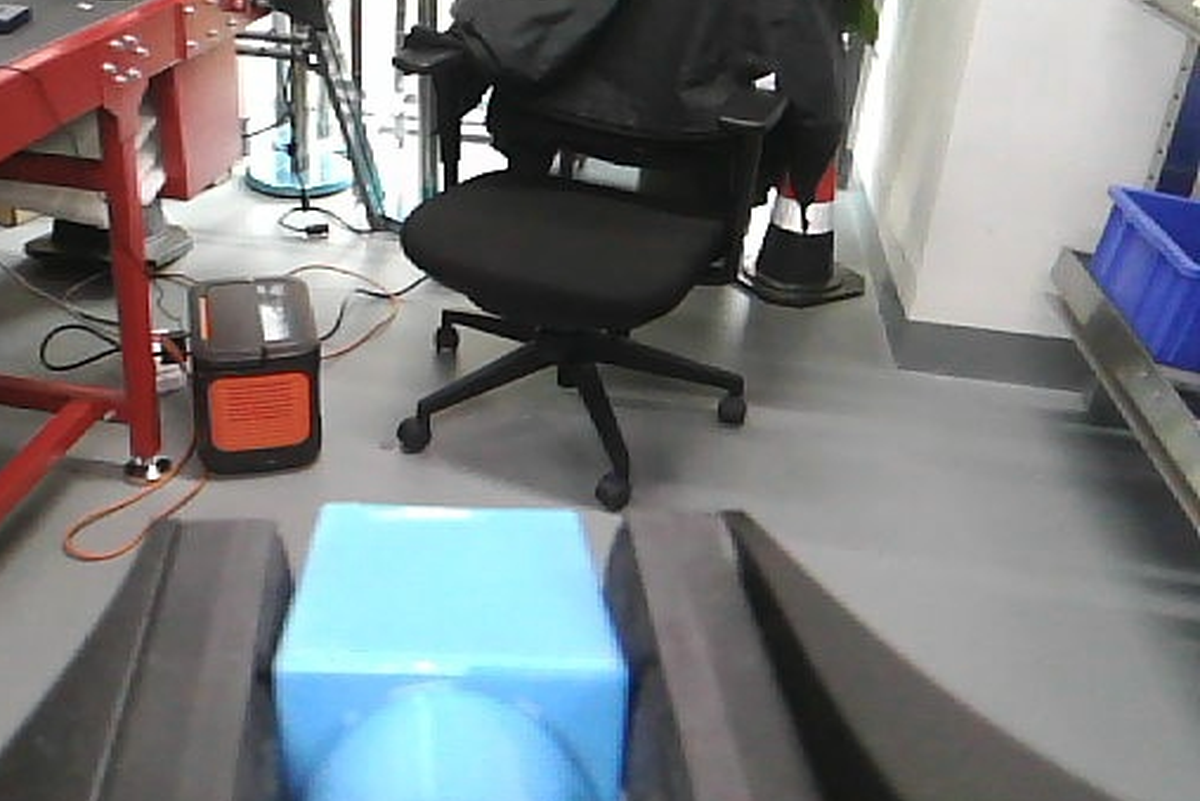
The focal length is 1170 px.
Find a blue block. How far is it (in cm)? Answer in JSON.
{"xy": [447, 641], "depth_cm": 9.2}
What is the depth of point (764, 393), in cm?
231.2
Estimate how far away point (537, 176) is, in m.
2.234
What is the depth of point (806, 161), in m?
2.023
